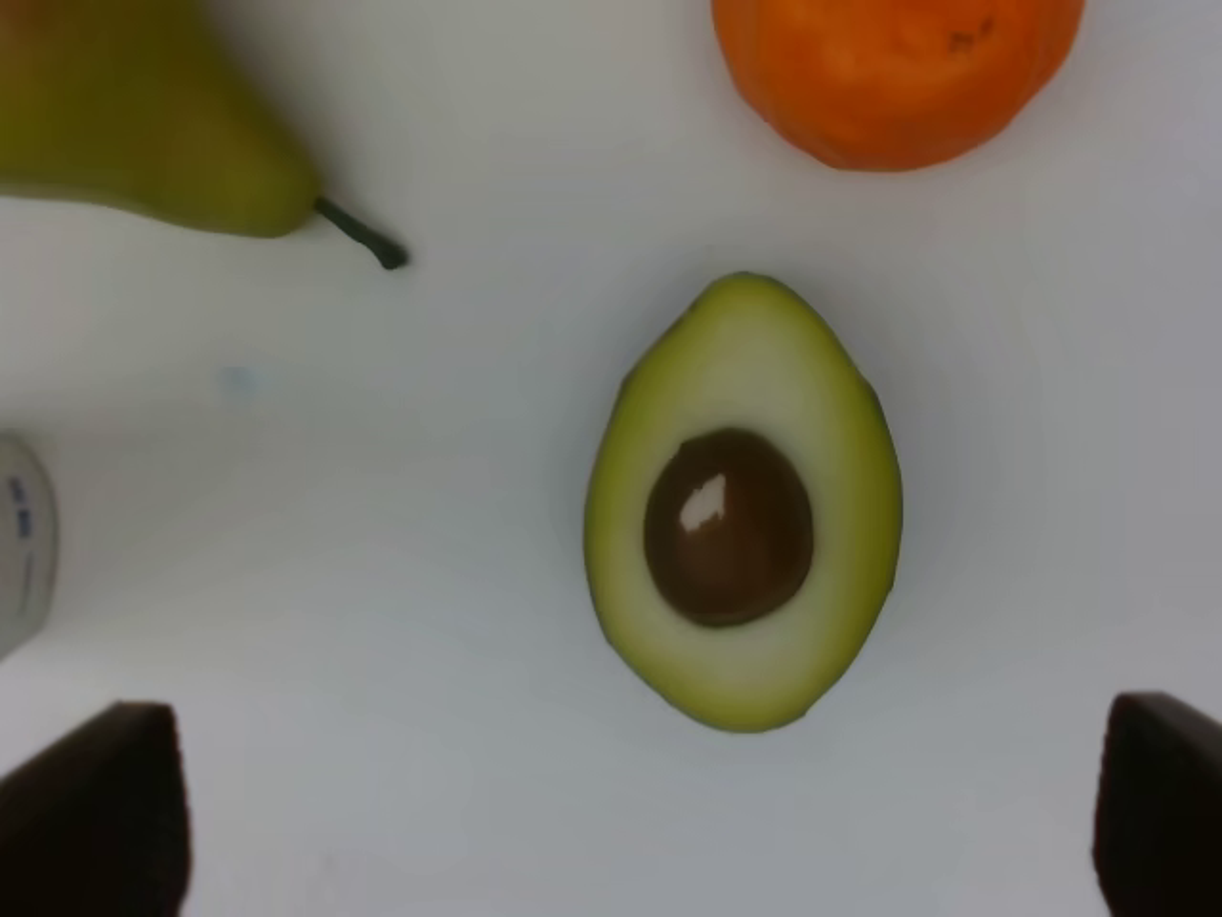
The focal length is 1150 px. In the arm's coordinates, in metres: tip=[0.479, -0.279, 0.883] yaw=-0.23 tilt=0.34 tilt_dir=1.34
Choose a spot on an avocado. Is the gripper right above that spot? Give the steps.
Avocado: pixel (743, 501)
Going straight down, the gripper lands at: (633, 579)
Offset right in the image ≈ 0.022 m
Offset up in the image ≈ 0.017 m
Image right, in the arm's axes = (cos(yaw), sin(yaw)) = (cos(-0.23), sin(-0.23)) = (0.974, -0.228)
Image up, in the arm's axes = (-sin(yaw), cos(yaw)) = (0.228, 0.974)
Move = offset right · image right + offset up · image up = 0.022 · (0.974, -0.228) + 0.017 · (0.228, 0.974) = (0.025, 0.012) m
New position = tip + move = (0.479, -0.279) + (0.025, 0.012) = (0.504, -0.267) m
Length of the move = √(0.025² + 0.012²) = 0.028 m
Lined up (within 0.02 m)? 0.028 ≥ 0.02, so no
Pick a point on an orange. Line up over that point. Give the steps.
Orange: pixel (898, 67)
Going straight down, the gripper lands at: (633, 579)
Offset right in the image ≈ 0.051 m
Offset up in the image ≈ 0.099 m
Image right, in the arm's axes = (cos(yaw), sin(yaw)) = (cos(-0.23), sin(-0.23)) = (0.974, -0.228)
Image up, in the arm's axes = (-sin(yaw), cos(yaw)) = (0.228, 0.974)
Move = offset right · image right + offset up · image up = 0.051 · (0.974, -0.228) + 0.099 · (0.228, 0.974) = (0.072, 0.085) m
New position = tip + move = (0.479, -0.279) + (0.072, 0.085) = (0.551, -0.194) m
Length of the move = √(0.072² + 0.085²) = 0.111 m
Lined up before moving (within 0.02 m)? 0.111 ≥ 0.02, so no
